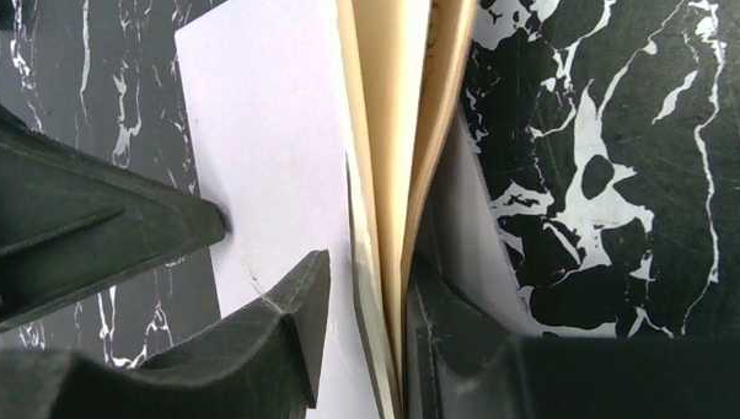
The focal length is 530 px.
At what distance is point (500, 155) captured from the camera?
0.132 metres

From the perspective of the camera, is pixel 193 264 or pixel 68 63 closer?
pixel 193 264

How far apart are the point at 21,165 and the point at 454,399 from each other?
0.565 ft

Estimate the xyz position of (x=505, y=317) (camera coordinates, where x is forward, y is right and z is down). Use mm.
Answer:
(137, 35, 28)

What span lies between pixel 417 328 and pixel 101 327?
26.5 centimetres

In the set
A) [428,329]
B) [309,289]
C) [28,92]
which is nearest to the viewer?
[428,329]

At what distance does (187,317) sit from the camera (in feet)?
0.784

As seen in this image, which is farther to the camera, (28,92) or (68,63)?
(28,92)

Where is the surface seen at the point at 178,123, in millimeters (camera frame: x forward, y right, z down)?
(224, -79, -36)

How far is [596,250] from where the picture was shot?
0.120 meters

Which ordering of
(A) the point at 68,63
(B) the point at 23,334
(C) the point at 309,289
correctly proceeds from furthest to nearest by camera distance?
(B) the point at 23,334
(A) the point at 68,63
(C) the point at 309,289

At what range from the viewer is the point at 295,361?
0.324ft

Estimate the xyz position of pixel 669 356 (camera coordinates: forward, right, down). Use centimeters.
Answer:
(3.3, 1.9, 0.9)

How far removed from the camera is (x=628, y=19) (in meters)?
0.109

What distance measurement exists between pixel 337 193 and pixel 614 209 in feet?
0.273

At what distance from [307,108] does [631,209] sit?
102mm

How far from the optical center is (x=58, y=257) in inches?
6.91

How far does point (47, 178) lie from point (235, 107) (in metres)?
0.065

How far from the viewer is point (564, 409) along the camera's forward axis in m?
0.031

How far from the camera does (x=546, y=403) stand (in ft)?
0.106

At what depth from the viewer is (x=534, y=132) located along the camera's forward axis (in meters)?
0.126

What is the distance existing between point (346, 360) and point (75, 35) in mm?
223

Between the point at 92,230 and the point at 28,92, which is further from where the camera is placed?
the point at 28,92
